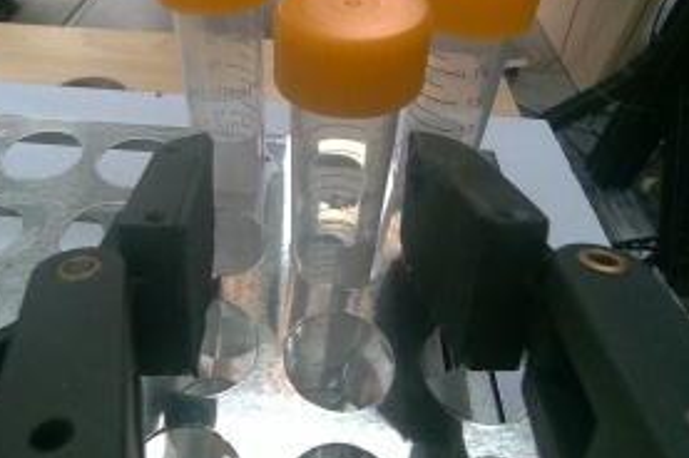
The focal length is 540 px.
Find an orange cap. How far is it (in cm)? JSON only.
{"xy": [354, 21], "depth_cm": 6.8}
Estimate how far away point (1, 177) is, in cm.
12.2
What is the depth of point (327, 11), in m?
0.07
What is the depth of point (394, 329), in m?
0.10
